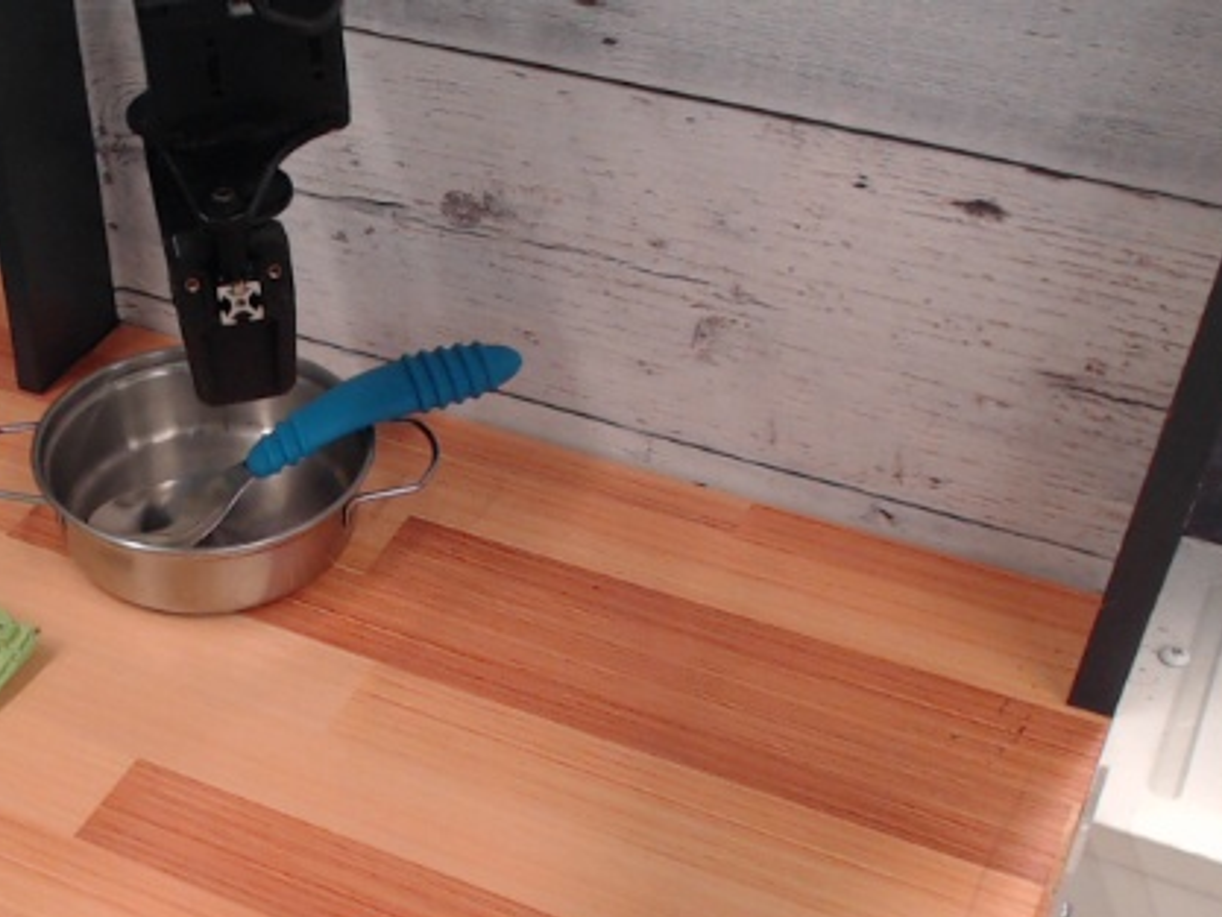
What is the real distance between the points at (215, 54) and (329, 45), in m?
0.03
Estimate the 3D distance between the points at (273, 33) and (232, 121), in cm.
2.3
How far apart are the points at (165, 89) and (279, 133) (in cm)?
2.9
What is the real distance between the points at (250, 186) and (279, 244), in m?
0.02
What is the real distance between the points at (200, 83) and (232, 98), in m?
0.008
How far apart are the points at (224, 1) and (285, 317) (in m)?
0.07
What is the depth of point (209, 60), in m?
0.41
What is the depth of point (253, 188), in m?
0.41
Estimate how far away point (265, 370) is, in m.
0.45
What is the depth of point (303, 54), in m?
0.42
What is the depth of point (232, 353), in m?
0.45
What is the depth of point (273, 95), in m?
0.42
